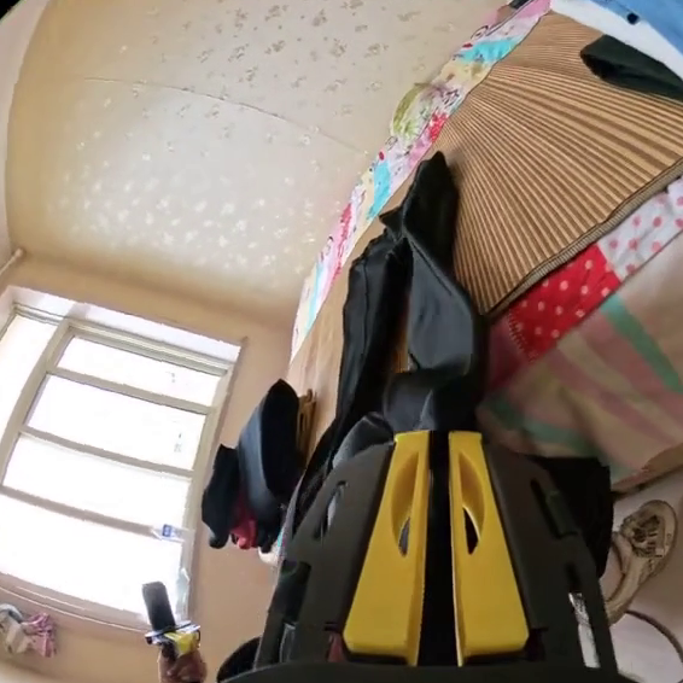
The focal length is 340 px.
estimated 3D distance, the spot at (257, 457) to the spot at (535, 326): 0.75 metres
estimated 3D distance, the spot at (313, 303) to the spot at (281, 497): 1.03 metres
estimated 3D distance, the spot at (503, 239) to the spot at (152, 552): 1.99 metres
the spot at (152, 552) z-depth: 1.45 metres
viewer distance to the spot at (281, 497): 0.75 metres
